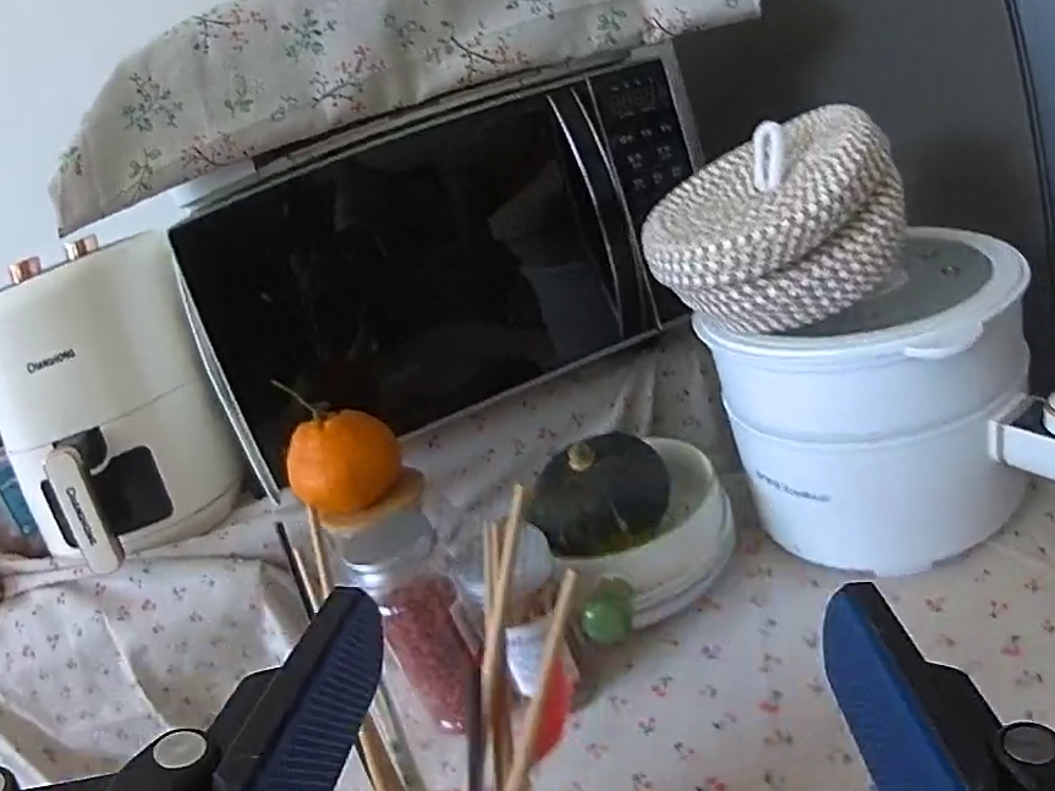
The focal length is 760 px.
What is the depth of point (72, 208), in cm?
42.1
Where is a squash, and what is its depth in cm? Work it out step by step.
Pixel: (604, 492)
Opposite edges: (587, 437), (610, 552)
Size in the image = √((610 - 587)² + (552 - 437)²) = 117 px
Physical size ≈ 8.3 cm
Depth = focal length · physical size / size in the image = 760 · 8.3 / 117 = 53.9 cm
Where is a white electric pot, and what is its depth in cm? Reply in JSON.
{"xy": [890, 430], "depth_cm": 42.3}
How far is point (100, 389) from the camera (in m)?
0.562
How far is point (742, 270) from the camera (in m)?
0.405
